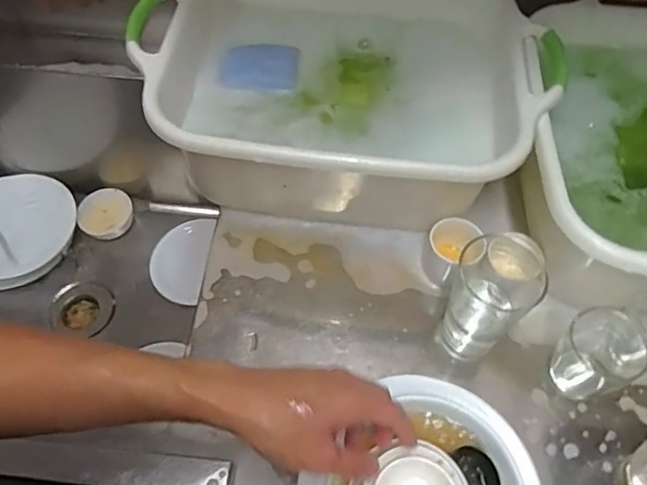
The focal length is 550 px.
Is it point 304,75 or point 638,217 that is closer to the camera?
point 638,217

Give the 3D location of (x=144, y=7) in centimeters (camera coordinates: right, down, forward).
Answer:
(-22.4, -29.3, 66.6)

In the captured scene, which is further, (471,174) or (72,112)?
(72,112)

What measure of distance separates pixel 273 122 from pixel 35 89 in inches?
21.73

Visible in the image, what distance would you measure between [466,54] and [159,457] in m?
0.58

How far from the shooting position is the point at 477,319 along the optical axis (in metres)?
0.61

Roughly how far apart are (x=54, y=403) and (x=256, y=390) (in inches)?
5.41

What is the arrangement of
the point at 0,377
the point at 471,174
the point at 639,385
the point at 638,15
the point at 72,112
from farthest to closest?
the point at 72,112, the point at 638,15, the point at 639,385, the point at 471,174, the point at 0,377

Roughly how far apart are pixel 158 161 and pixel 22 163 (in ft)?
0.90

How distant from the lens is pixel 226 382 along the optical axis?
415mm

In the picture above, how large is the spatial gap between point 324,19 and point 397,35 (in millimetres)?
105

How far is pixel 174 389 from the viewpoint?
1.296ft

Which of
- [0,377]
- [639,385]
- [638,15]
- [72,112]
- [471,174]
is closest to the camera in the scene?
[0,377]

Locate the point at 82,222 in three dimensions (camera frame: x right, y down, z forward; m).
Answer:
(-0.480, -0.041, 1.093)

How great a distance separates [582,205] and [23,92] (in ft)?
3.09

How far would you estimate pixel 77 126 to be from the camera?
1050 millimetres

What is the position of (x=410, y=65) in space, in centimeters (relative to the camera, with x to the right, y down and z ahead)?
(11.9, -24.1, 73.3)

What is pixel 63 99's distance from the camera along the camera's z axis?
39.30 inches

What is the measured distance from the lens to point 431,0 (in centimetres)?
74.2

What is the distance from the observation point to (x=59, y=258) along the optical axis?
105.5cm

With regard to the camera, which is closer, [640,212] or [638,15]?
[640,212]

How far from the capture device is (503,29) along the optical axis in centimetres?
66.6

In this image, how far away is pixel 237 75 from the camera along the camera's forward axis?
71.2 cm
